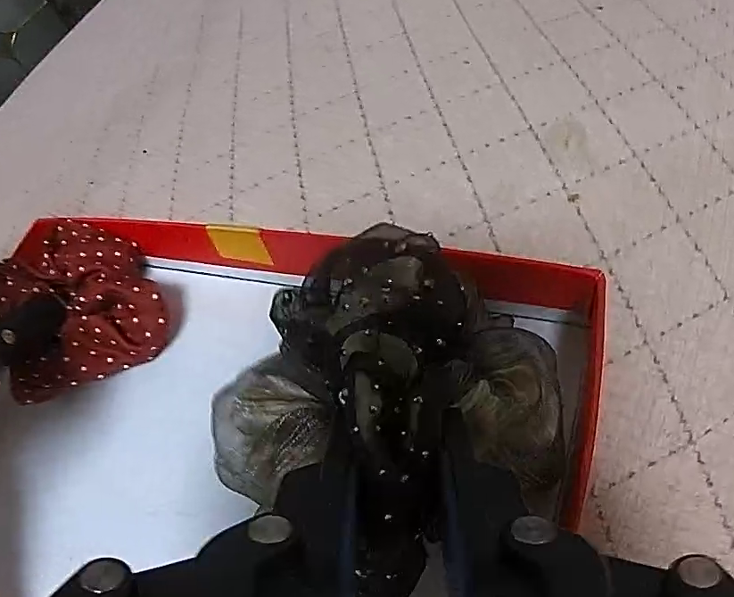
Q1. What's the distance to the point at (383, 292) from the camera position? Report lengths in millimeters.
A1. 132 mm, roughly.

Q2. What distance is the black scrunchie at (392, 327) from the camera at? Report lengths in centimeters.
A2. Close to 12.7 cm.

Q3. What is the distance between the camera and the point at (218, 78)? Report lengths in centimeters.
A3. Somewhere near 30.5 cm.

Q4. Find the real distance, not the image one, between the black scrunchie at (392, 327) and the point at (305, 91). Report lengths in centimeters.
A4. Roughly 18.7 cm.

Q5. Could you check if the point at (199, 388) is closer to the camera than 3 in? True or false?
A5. False

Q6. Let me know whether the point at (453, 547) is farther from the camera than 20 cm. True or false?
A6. False

